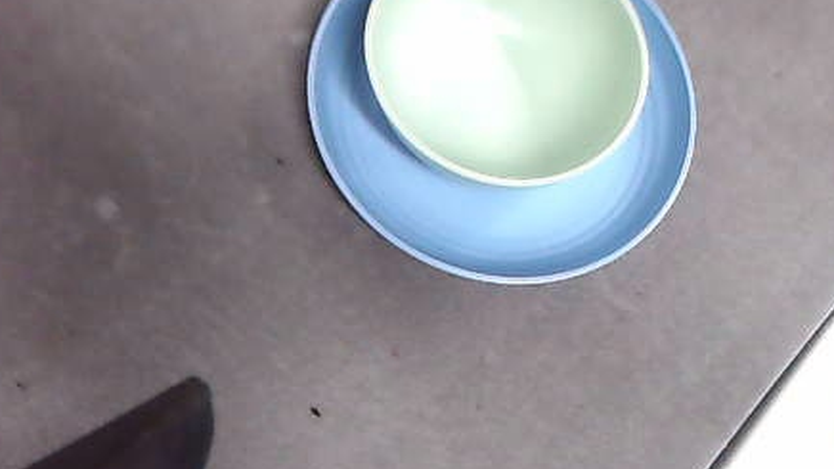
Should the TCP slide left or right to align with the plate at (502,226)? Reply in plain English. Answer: Easy: left.
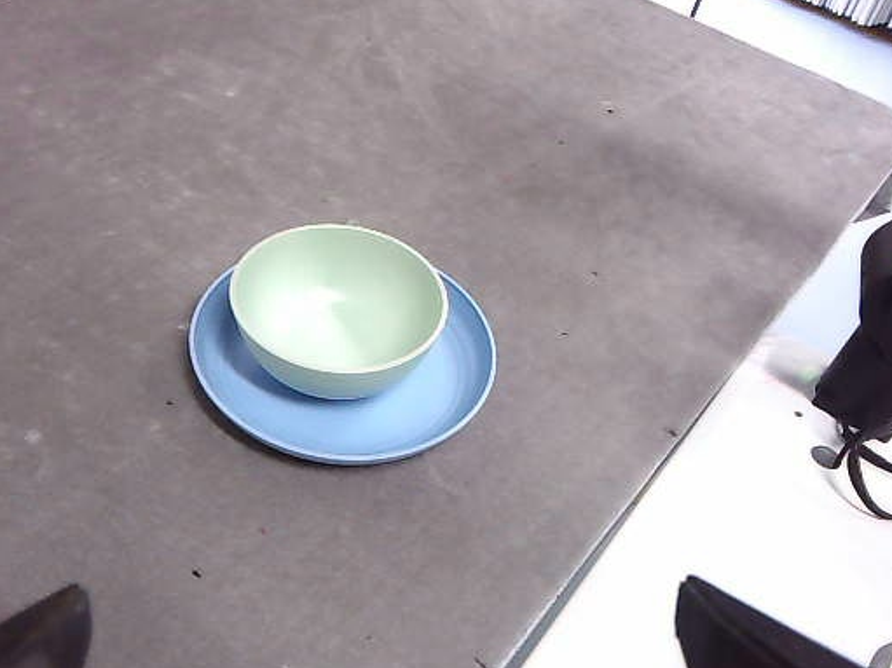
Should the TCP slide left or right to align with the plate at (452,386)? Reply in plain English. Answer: Easy: right.
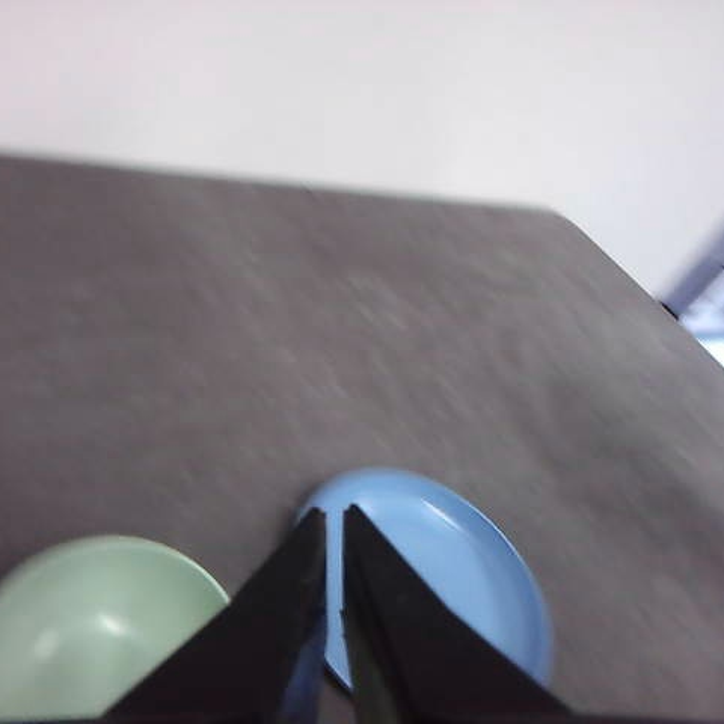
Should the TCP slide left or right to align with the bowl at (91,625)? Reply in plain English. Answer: Easy: left.
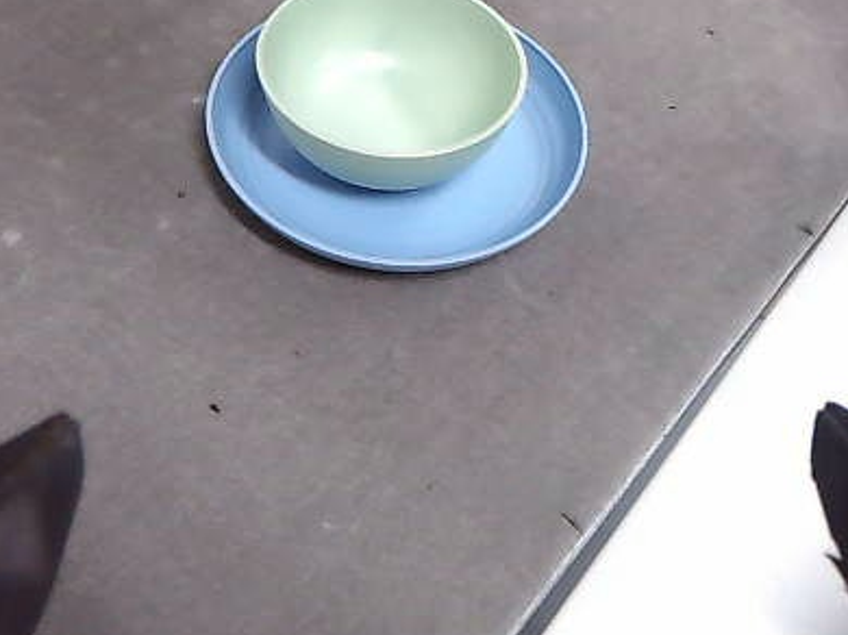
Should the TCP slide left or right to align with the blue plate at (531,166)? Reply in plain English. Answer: Easy: right.
